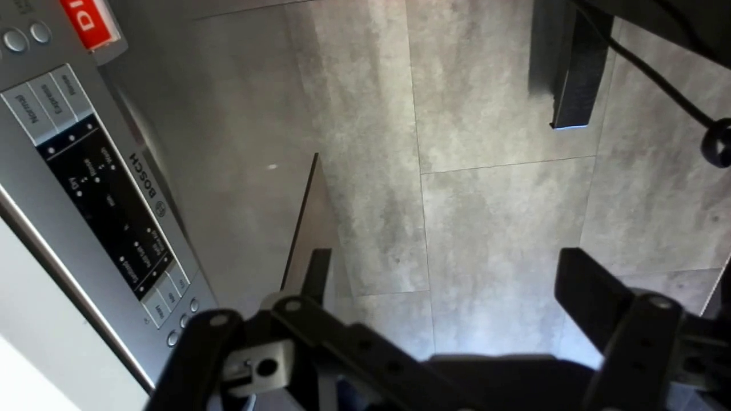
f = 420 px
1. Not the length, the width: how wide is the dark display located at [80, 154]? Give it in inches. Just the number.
1.5
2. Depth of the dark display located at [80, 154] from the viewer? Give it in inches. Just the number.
9.5
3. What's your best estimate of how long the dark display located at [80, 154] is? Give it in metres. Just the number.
0.114
